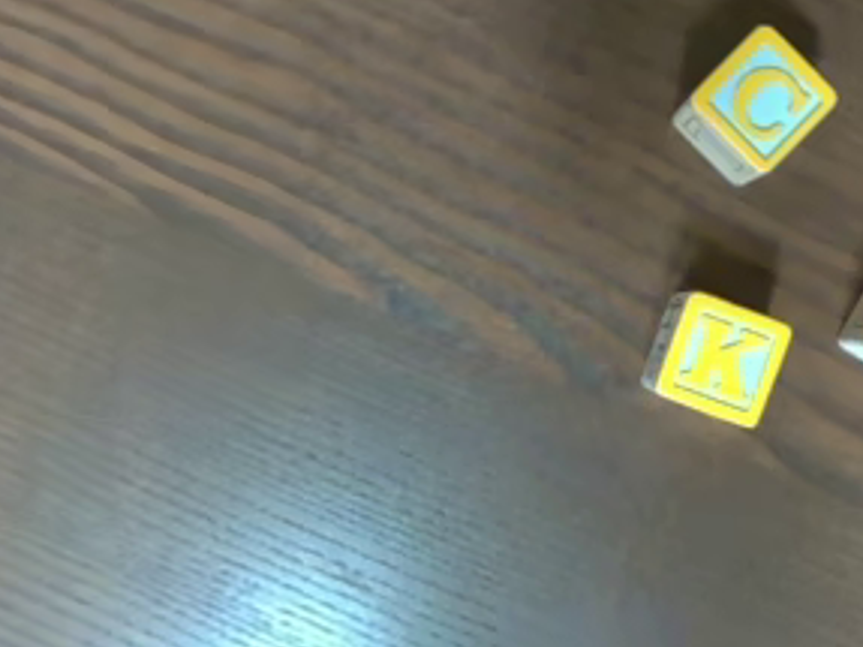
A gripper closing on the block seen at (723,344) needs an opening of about 34 millimeters.
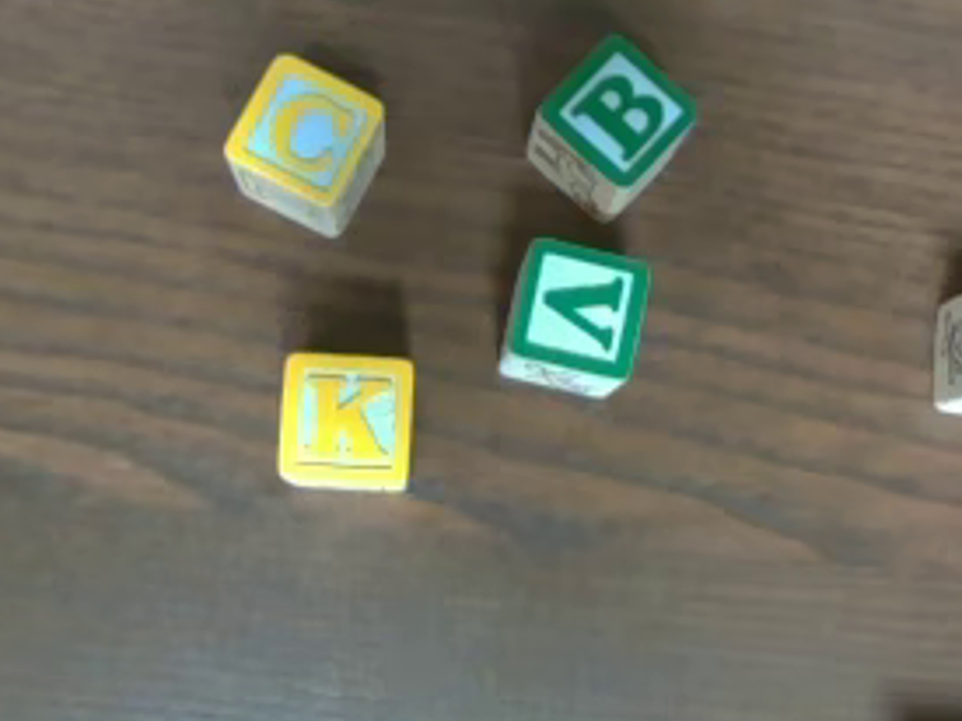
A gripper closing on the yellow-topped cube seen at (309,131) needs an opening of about 34 millimeters.
